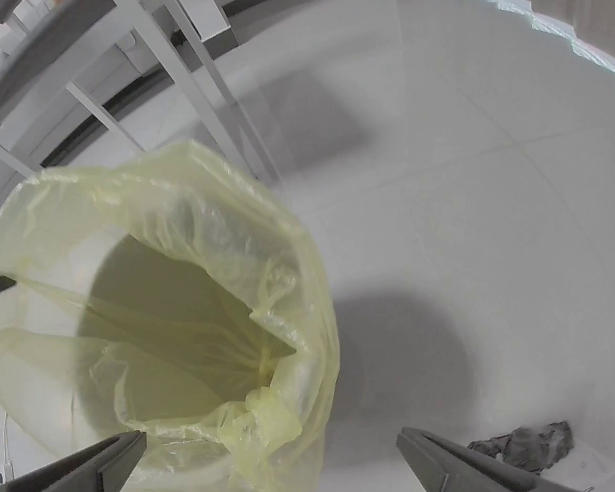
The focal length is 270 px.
(1) what is distance of pixel (144, 68) to the camera
[millimeters] Roughly is fine. Format: JSON
Solution: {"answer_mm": 947}
(2) what is distance of pixel (401, 379) to the camera
[millimeters] Roughly is fine. Format: JSON
Solution: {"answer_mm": 314}
(3) what is distance of pixel (248, 98) to the camera
[millimeters] Roughly is fine. Format: JSON
Solution: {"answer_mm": 759}
(4) what is distance of pixel (332, 238) to the camera
[millimeters] Roughly is fine. Format: JSON
Solution: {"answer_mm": 444}
(5) what is distance of pixel (436, 218) to the camera
[millimeters] Roughly is fine. Format: JSON
Solution: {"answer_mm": 416}
(6) what is distance of pixel (259, 155) to the camera
[millimeters] Roughly is fine. Format: JSON
Solution: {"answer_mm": 602}
